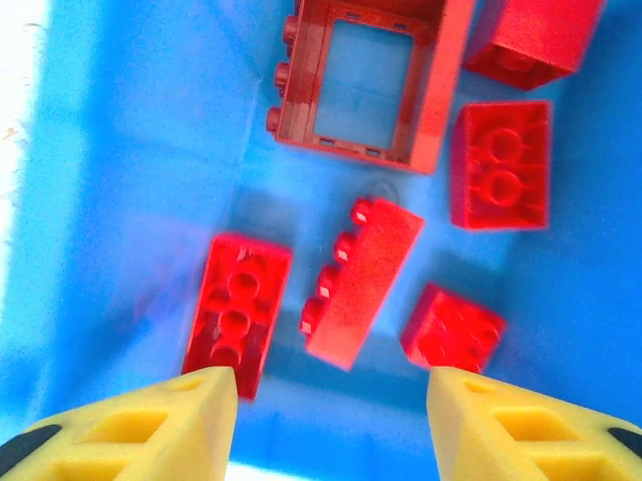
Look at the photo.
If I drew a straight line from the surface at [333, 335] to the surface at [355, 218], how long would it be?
~4.5 centimeters
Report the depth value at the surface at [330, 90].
~16.6 centimeters
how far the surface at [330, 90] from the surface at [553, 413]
~14.1 centimeters
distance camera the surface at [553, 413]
~6.7 centimeters
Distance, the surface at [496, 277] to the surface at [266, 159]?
~11.7 centimeters
